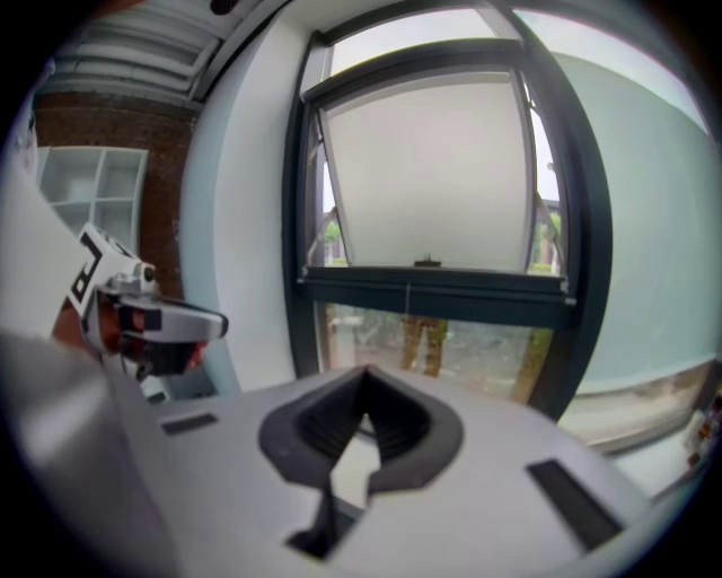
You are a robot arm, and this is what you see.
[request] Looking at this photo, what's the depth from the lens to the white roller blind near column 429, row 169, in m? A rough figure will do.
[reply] around 0.55m
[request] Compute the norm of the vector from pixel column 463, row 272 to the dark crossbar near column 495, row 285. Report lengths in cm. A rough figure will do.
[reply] around 8cm
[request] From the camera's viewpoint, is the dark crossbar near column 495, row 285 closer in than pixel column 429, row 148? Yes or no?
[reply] yes
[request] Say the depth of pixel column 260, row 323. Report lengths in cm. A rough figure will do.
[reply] around 54cm
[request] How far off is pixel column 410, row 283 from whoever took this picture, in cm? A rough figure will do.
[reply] around 43cm
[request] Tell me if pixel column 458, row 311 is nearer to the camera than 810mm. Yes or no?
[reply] yes
